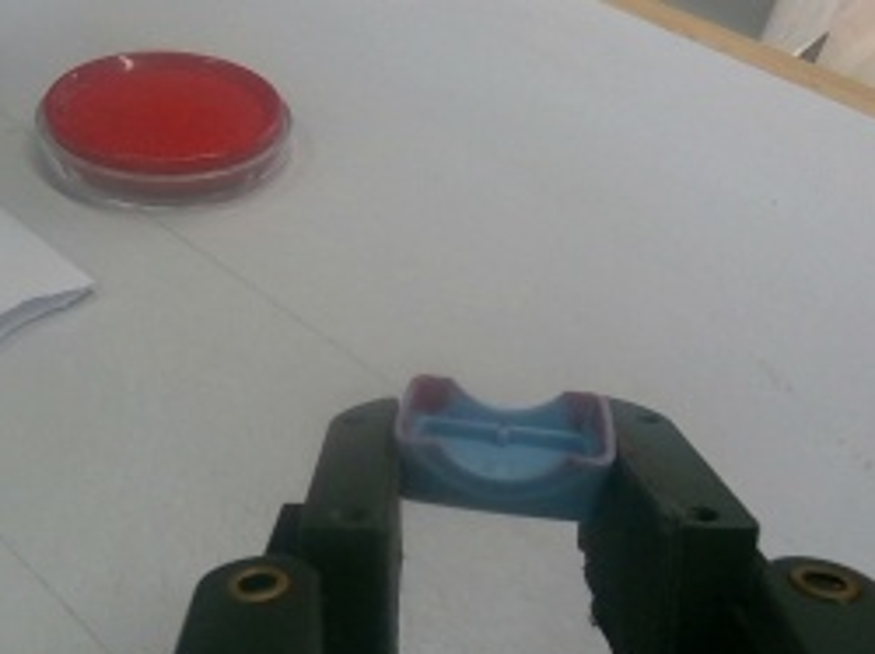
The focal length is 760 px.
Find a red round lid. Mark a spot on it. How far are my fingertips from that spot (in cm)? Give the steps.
Where the fingertips would meet: at (486, 463), depth ≈ 11.2 cm
Red round lid: at (145, 113), depth ≈ 24.6 cm
Forward = object depth - fingertip depth = 24.6 - 11.2 = 13.4 cm
Right of the fingertips ≈ -10.0 cm
Down from the fingertips ≈ -10.6 cm
Distance = √(forward² + right² + down²) = √(13.4² + (-10.0)² + (-10.6)²) = 19.8 cm
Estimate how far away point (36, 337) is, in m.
0.192
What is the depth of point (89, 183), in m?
0.233
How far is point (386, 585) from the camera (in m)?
0.063
